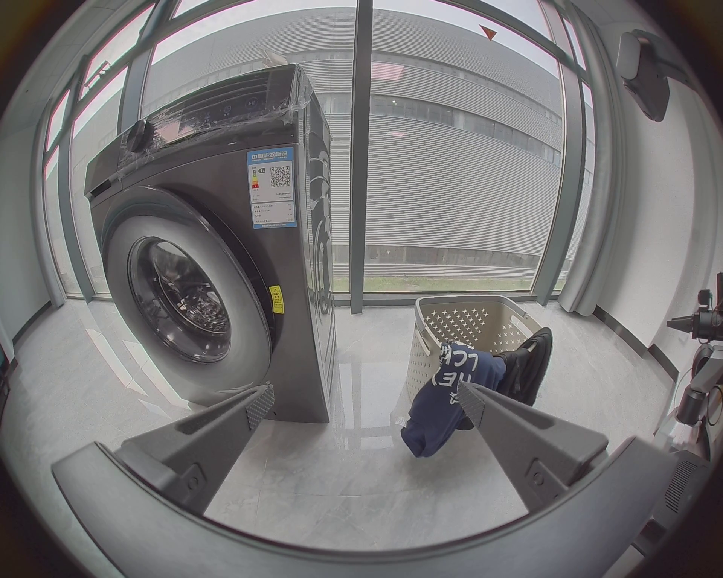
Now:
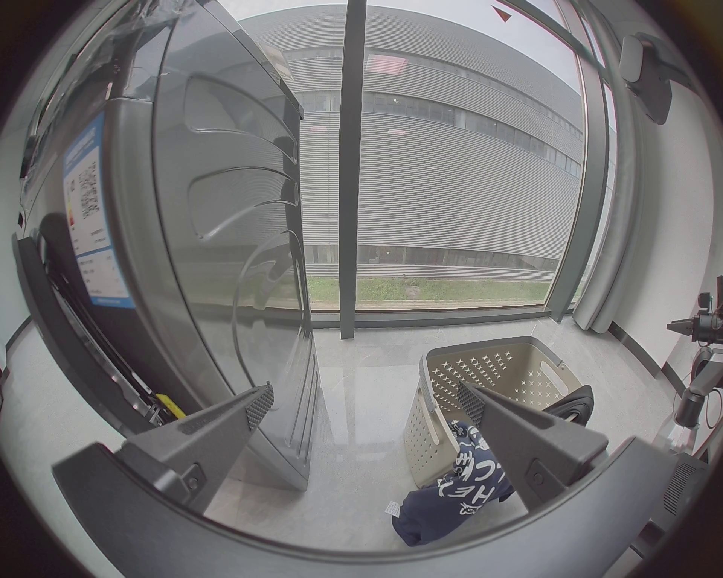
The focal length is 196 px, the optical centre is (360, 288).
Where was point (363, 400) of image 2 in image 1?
[371, 357]
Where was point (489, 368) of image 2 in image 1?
[469, 322]
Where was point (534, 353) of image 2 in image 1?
[504, 309]
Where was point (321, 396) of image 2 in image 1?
[337, 354]
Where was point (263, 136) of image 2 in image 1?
[320, 159]
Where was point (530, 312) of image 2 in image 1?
[516, 296]
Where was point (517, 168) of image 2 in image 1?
[498, 169]
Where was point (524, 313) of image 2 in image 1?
[511, 296]
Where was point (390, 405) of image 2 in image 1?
[394, 361]
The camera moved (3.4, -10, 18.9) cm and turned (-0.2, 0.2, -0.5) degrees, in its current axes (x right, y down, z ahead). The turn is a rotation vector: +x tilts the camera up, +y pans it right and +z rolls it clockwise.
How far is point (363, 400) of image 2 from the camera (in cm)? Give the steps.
Same point in image 1: (371, 357)
Lens distortion: too large to triangulate
Estimated depth ≈ 64.3 cm
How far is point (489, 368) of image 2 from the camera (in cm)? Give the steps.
Same point in image 1: (469, 322)
Lens distortion: too large to triangulate
Estimated depth ≈ 46.4 cm
